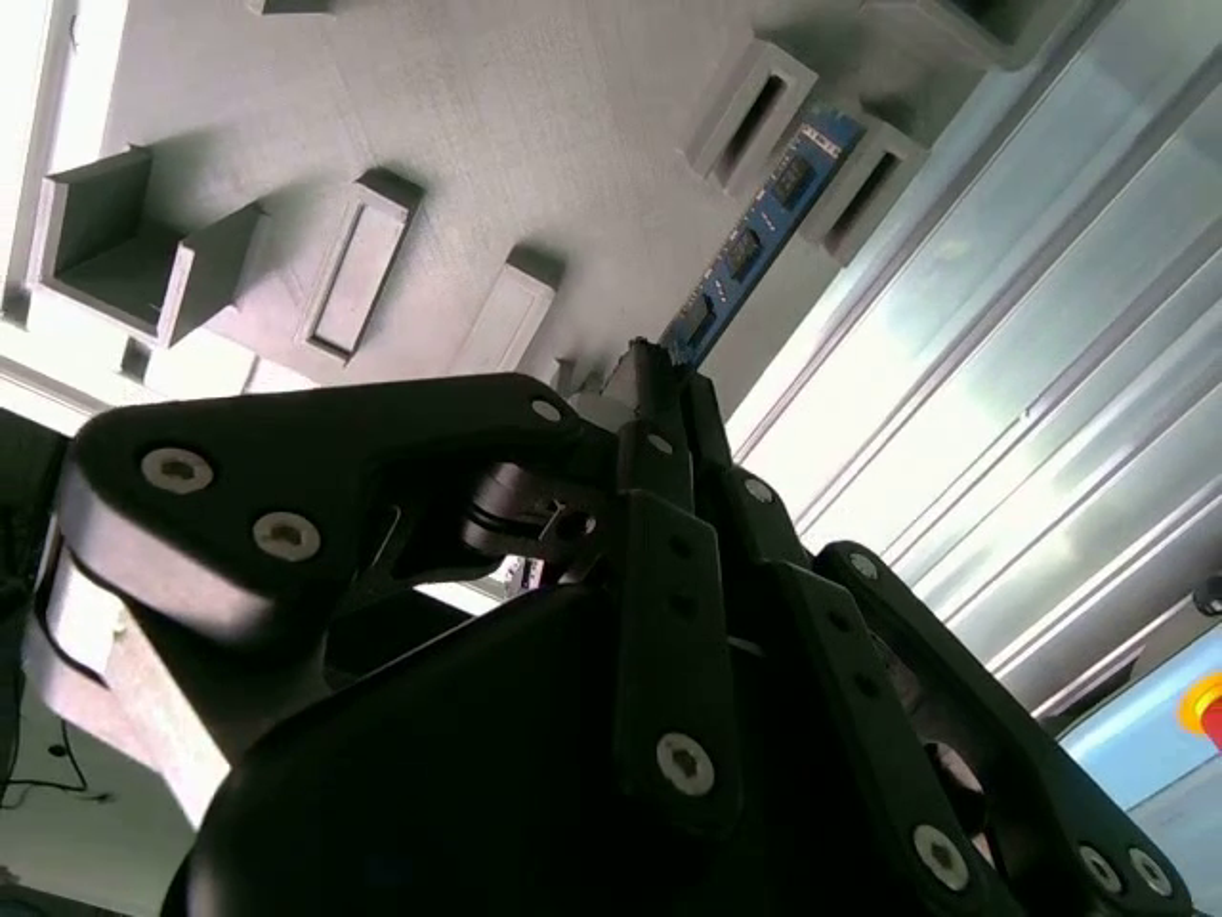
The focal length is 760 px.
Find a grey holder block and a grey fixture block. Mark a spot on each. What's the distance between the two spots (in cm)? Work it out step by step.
Grey holder block: pixel (384, 205), depth: about 21.1 cm
Grey fixture block: pixel (149, 277), depth: about 21.9 cm
Difference across the image: about 7.3 cm
Depth difference = 21.9 - 21.1 = 0.8 cm
Distance = sqrt(difference across the image^2 + depth difference^2) = sqrt(7.3^2 + 0.8^2) = 7.3 cm
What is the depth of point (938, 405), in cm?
25.9
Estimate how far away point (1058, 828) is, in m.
0.09
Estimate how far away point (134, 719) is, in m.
0.08
